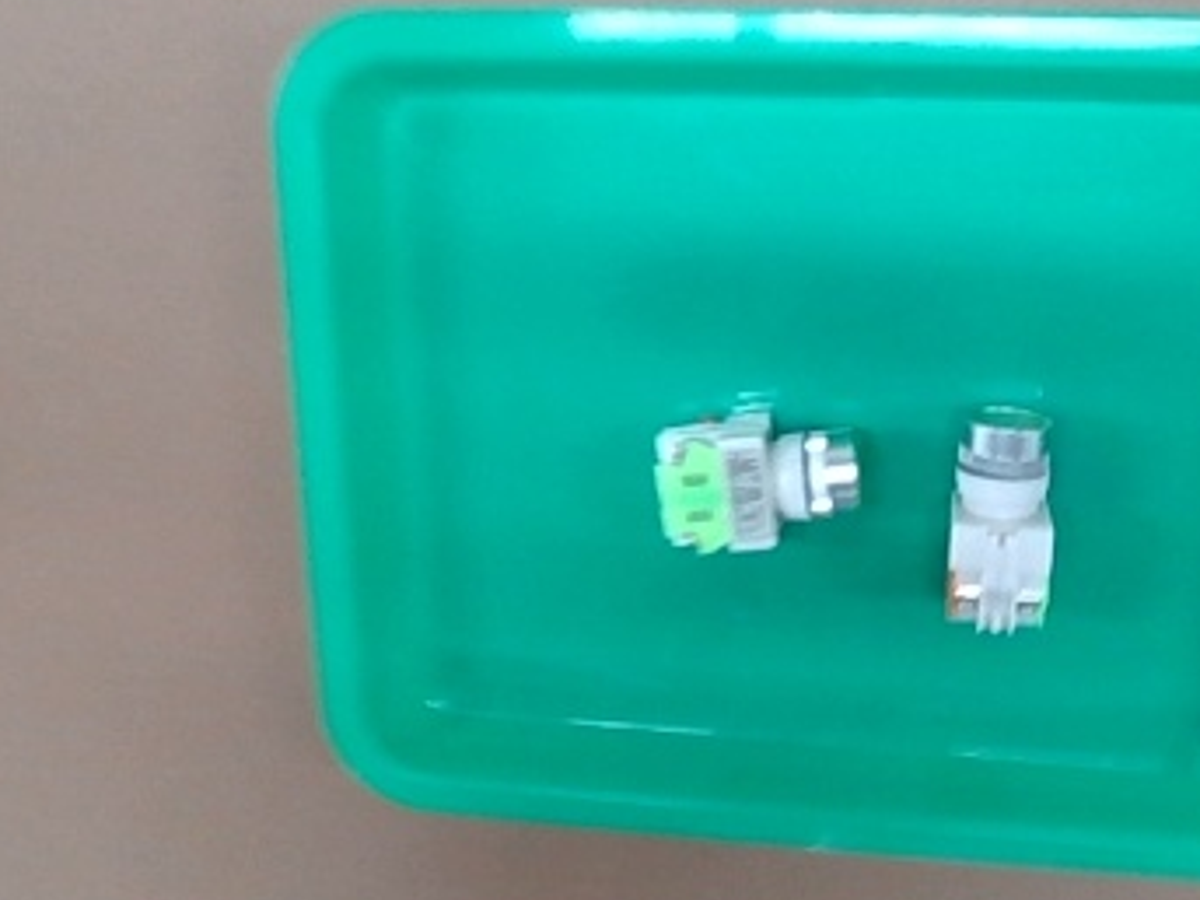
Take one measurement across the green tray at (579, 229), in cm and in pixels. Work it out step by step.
Physical size ~ 26.8 cm
Opposite edges: (842, 844), (862, 15)
Size in pixels = sqrt((862 - 842)**2 + (844 - 15)**2) = 829 px
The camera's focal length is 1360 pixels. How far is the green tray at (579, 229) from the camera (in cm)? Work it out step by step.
Depth = focal length * physical size / size in pixels = 1360 * 26.8 / 829 = 44.0 cm
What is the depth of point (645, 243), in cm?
43.4
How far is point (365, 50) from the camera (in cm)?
40.1
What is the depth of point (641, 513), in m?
0.465
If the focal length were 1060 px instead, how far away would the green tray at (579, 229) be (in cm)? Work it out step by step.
Depth = focal length * physical size / size in pixels = 1060 * 26.8 / 829 = 34.3 cm
